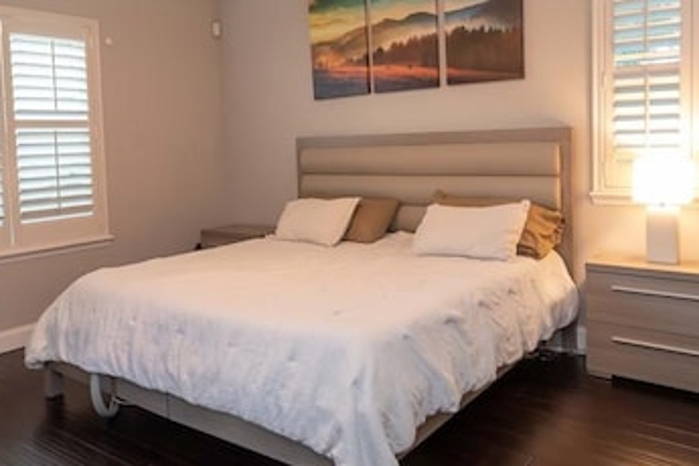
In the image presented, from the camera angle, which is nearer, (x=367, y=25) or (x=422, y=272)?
(x=422, y=272)

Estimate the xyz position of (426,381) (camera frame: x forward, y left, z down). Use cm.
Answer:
(246, -28, 55)

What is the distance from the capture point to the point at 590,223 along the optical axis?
386 cm

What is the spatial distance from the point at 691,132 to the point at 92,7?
4025 millimetres

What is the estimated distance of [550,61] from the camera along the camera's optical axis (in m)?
3.86

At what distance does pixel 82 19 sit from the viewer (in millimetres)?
4427

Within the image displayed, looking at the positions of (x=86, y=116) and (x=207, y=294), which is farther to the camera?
(x=86, y=116)

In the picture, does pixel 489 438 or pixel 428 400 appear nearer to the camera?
pixel 428 400

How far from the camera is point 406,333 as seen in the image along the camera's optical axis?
243cm

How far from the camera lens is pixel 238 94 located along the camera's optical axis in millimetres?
5500

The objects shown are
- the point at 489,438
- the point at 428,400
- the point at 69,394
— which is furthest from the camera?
the point at 69,394

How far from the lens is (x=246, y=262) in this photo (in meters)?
3.66

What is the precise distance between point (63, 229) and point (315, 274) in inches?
87.0

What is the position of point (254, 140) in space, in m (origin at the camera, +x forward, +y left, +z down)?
(5.47, 0.83, -0.81)

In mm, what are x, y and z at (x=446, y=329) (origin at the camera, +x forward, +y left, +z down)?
(2654, -391, 381)

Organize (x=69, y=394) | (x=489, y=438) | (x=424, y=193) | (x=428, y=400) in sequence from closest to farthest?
(x=428, y=400), (x=489, y=438), (x=69, y=394), (x=424, y=193)

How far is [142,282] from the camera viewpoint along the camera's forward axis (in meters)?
3.08

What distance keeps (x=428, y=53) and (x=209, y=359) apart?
2.69 meters

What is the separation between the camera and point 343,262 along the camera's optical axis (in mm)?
3626

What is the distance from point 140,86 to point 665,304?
12.8 feet

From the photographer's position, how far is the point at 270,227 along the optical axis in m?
5.22

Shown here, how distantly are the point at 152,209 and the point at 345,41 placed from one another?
80.2 inches

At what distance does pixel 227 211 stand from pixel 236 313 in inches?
126
